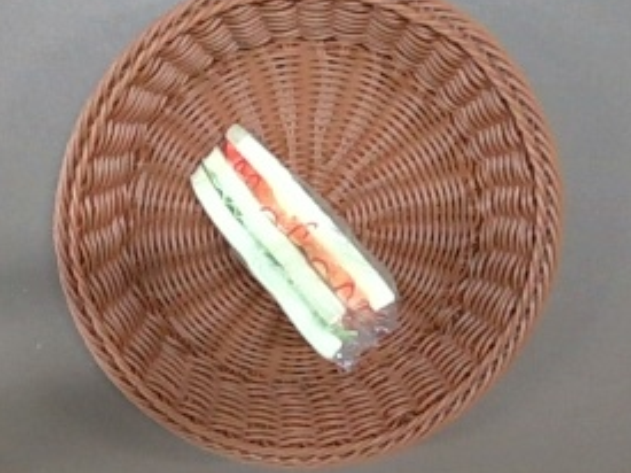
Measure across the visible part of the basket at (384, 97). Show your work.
Physical size: about 29.1 cm
Edge pixels: (56, 215), (561, 215)
Apparent size = 561 - 56 = 505 px
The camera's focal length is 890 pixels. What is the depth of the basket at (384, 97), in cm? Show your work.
Distance from the camera = focal length * physical size / apparent size = 890 * 29.1 / 505 = 51.3 cm
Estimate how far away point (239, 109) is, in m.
0.54
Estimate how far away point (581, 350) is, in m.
0.59
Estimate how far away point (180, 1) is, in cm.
53.5
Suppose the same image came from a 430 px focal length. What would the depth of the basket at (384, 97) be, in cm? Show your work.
Distance from the camera = focal length * physical size / apparent size = 430 * 29.1 / 505 = 24.8 cm
